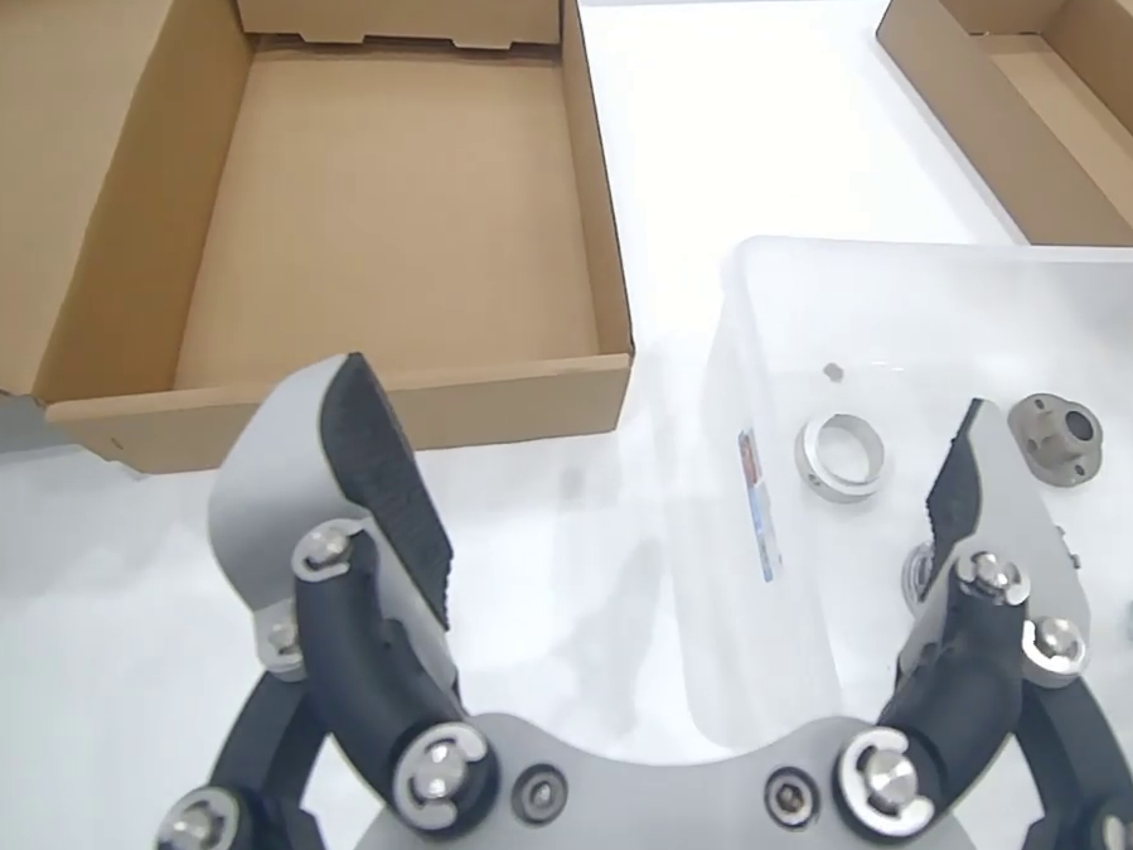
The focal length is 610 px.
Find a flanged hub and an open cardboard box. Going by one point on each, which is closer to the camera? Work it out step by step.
Flanged hub: pixel (1055, 426), depth ≈ 32.2 cm
Open cardboard box: pixel (396, 201), depth ≈ 35.6 cm
Compare the depths: 32.2 < 35.6
Answer: flanged hub
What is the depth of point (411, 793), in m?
0.059
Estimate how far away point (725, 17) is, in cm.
49.3
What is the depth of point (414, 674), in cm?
7.4
